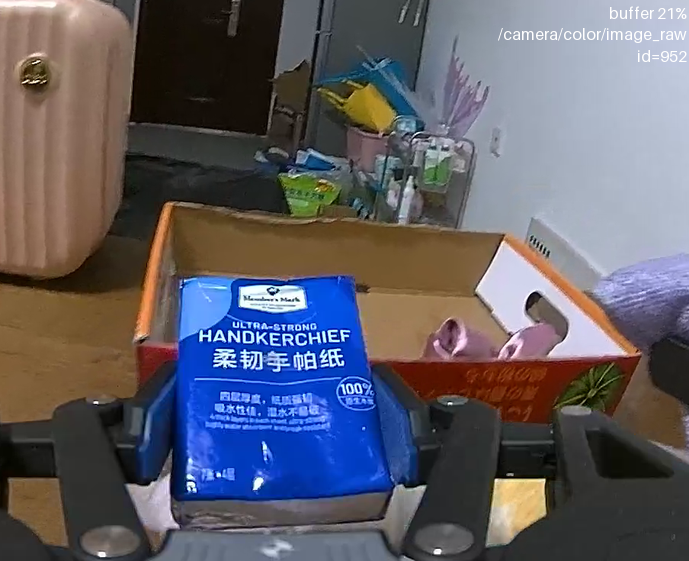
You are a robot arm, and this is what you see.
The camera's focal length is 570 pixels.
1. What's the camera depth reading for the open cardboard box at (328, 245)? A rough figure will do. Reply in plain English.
Roughly 0.5 metres from the viewpoint.
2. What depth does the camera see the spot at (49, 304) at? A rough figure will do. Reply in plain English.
Approximately 0.4 metres.
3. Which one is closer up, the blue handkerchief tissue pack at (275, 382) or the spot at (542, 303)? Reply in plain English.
That would be the blue handkerchief tissue pack at (275, 382).
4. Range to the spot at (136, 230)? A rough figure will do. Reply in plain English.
Roughly 1.2 metres.
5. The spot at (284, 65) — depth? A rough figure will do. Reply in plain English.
Depth: 4.5 metres.
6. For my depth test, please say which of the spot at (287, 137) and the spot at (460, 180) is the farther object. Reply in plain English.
Looks like the spot at (287, 137).
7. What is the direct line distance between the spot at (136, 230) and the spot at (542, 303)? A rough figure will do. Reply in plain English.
Around 1.0 metres.
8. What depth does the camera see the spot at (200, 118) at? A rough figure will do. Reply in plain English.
4.6 metres from the camera.
